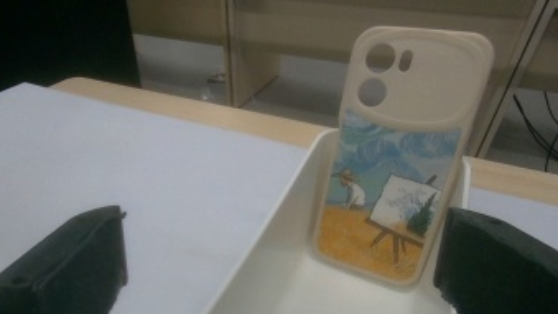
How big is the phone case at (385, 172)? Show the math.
Real span ~ 16.8 cm
Edge pixels: (355, 269), (430, 29)
Span in the image = sqrt((430 - 355)**2 + (269 - 29)**2) = 251 px
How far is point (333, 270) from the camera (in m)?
0.280
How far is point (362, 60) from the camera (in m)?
0.233
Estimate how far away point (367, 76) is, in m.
0.233
